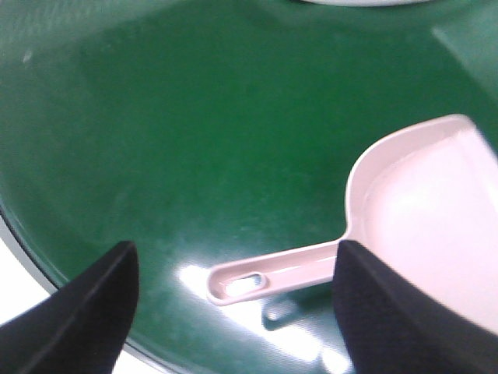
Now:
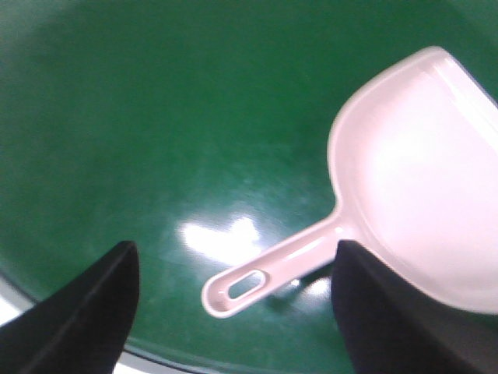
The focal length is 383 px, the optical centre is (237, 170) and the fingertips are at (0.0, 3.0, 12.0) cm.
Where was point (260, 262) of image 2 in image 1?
[263, 267]
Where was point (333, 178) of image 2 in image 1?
[347, 205]
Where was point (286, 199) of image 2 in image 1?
[297, 224]
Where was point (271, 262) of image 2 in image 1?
[274, 269]
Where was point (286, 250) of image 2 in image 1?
[291, 260]
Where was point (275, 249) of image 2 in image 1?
[280, 257]
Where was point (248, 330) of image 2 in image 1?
[235, 341]
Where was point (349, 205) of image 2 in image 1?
[358, 233]
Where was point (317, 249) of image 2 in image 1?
[320, 267]
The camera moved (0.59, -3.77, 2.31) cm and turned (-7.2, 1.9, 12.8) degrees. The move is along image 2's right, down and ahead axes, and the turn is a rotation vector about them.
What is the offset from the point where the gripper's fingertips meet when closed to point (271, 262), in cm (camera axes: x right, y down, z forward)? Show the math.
In image 1: (274, 269)
Lens distortion: small
Without the rotation = (274, 269) rotated by (7.2, -1.9, -12.8) degrees = (276, 210)
Shift in y = 210 − 262 = -52 px
Pixels from centre = 210 − 170 = 40 px
Depth = (focal length × move down − pixels from centre × move ahead) ÷ shift = (383 × (-3.77) − 40 × 2.31) ÷ (-52) = (-1443.91 − 92.4) ÷ (-52) = -1536.31 ÷ (-52) = 29.5 cm
Right of the camera = (x − centre x) × depth ÷ focal length = (271 − 237) × 29.5 ÷ 383 = 2.6 cm
Down from the camera = (y − centre y) × depth ÷ focal length = (262 − 170) × 29.5 ÷ 383 = 7.1 cm
Offset = (right, down, depth) − fingertips = (2.6, 7.1, 29.5) − (0.0, 3.0, 12.0) = (2.6, 4.1, 17.5) cm
Would the fingertips close on that exact spot? no
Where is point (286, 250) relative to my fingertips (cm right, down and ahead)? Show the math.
In image 1: (291, 260)
Lens distortion: small
Without the rotation = (291, 260) rotated by (7.2, -1.9, -12.8) degrees = (290, 198)
Shift in y = 198 − 250 = -52 px
Pixels from centre = 198 − 170 = 28 px
Depth = (focal length × move down − pixels from centre × move ahead) ÷ shift = (383 × (-3.77) − 28 × 2.31) ÷ (-52) = (-1443.91 − 64.68) ÷ (-52) = -1508.59 ÷ (-52) = 29.0 cm
Right of the camera = (x − centre x) × depth ÷ focal length = (286 − 237) × 29.0 ÷ 383 = 3.7 cm
Down from the camera = (y − centre y) × depth ÷ focal length = (250 − 170) × 29.0 ÷ 383 = 6.1 cm
Offset = (right, down, depth) − fingertips = (3.7, 6.1, 29.0) − (0.0, 3.0, 12.0) = (3.7, 3.1, 17.0) cm
Would the fingertips close on that exact spot? no
